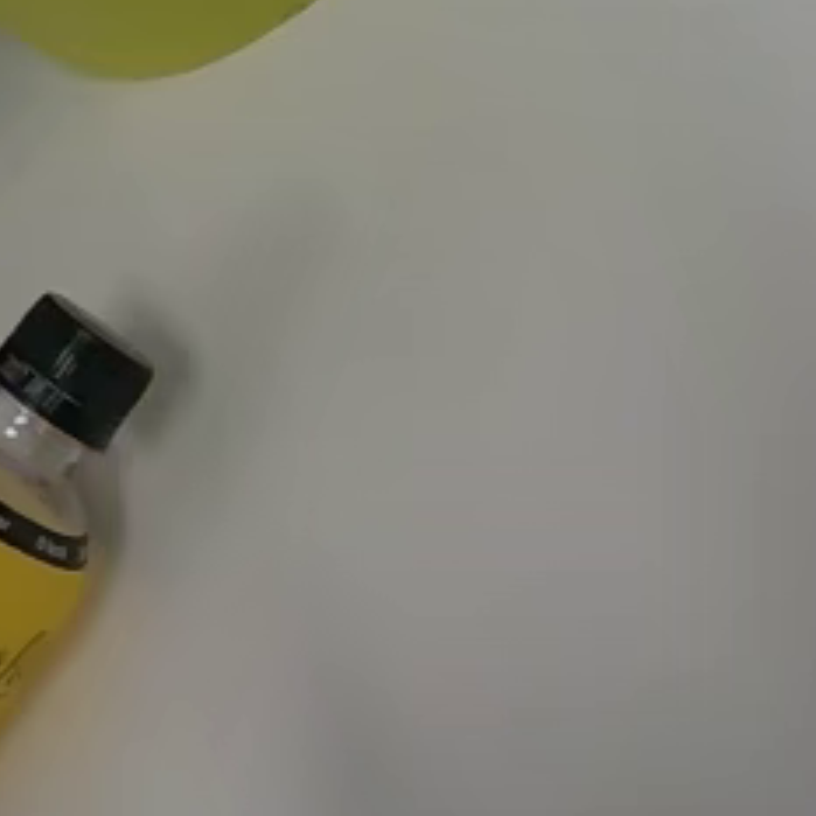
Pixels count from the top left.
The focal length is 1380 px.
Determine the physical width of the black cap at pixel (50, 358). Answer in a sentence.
Side to side, the width of the black cap at pixel (50, 358) is about 2.9 centimeters.

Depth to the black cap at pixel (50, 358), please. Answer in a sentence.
The z-distance from the camera to the black cap at pixel (50, 358) is 28.8 centimeters.

